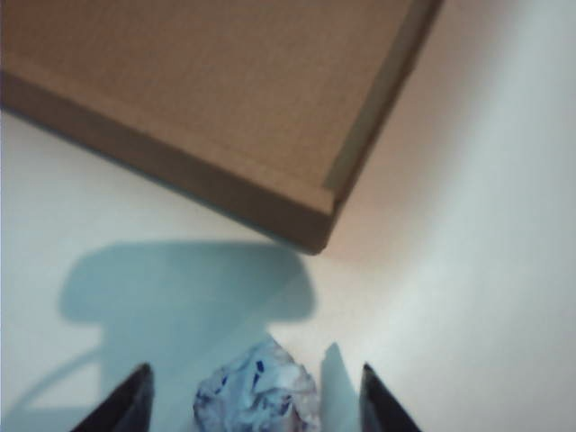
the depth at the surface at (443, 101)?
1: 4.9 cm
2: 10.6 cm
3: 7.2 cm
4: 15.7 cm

4

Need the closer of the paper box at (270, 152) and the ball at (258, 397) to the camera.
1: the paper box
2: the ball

2

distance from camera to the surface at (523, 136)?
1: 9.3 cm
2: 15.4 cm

2

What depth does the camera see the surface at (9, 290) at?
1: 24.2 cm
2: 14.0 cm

2

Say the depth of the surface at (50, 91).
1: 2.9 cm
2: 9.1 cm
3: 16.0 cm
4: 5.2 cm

2

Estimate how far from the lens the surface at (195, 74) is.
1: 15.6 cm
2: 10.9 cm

1

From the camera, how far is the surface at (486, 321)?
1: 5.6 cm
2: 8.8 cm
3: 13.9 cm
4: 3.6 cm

3

